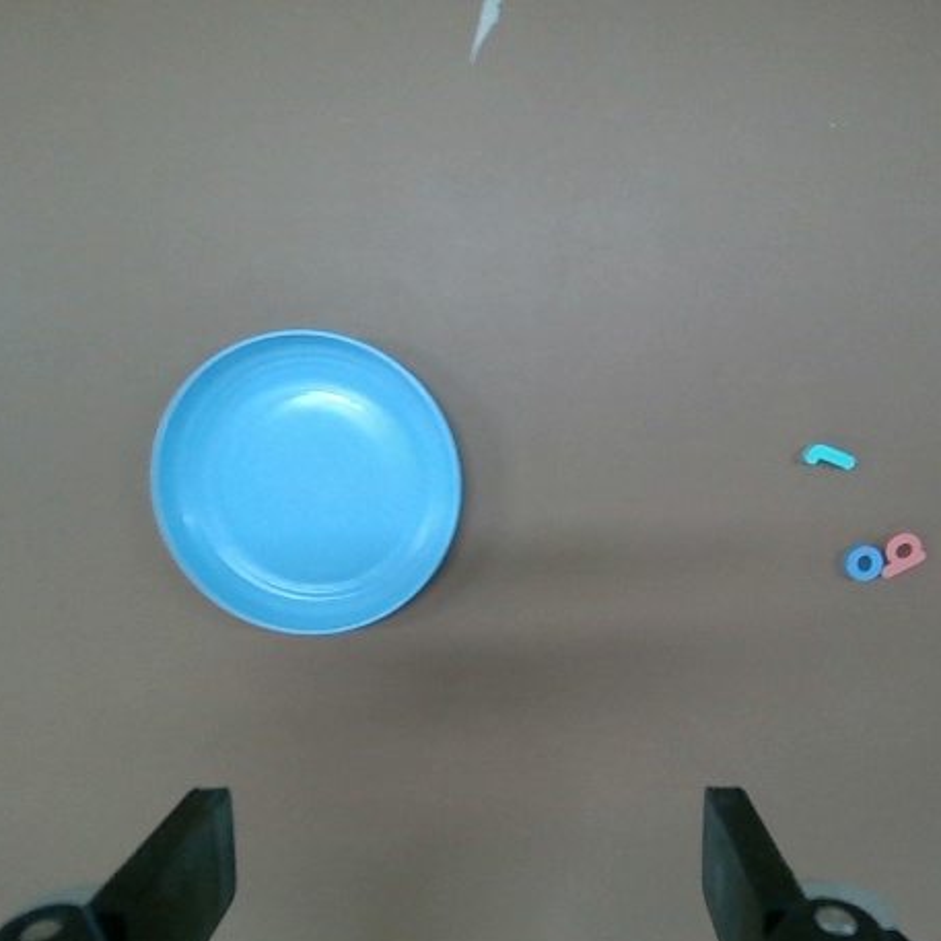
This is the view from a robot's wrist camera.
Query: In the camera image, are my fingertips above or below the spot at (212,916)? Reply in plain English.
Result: The fingertips appear above the spot at (212,916) in the camera image.
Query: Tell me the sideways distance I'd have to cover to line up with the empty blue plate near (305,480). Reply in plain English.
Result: To line the gripper up with the empty blue plate near (305,480), it needs to move 0.133 m left.
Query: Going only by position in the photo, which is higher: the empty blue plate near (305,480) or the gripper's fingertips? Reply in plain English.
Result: In the photo, the empty blue plate near (305,480) appears higher than the gripper's fingertips.
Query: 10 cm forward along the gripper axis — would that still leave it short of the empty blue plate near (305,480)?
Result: Yes
